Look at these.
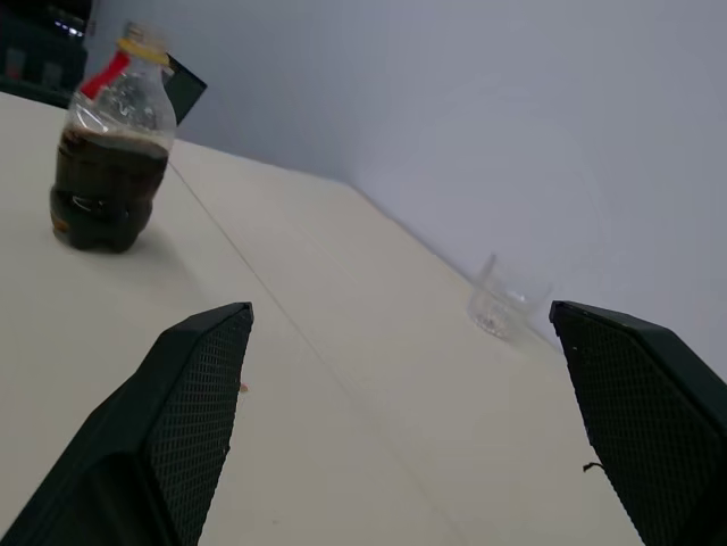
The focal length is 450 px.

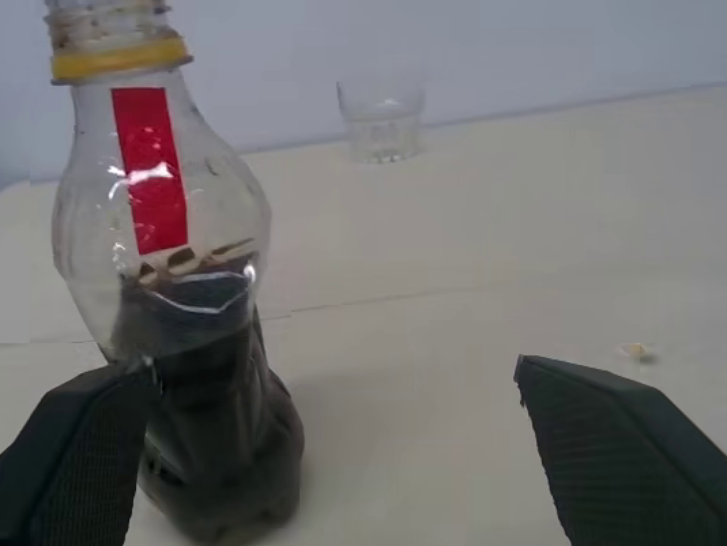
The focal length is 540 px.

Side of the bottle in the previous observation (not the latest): left.
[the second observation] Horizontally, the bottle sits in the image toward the left.
